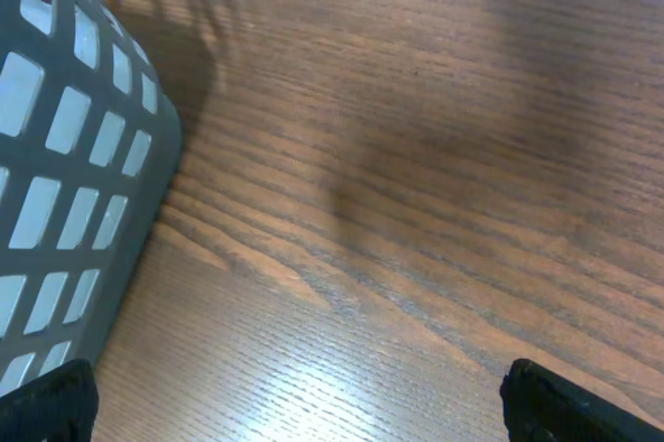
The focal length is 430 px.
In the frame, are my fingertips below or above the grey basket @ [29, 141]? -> Below.
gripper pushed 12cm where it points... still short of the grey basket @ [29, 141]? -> No
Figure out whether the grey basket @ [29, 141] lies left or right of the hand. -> Left.
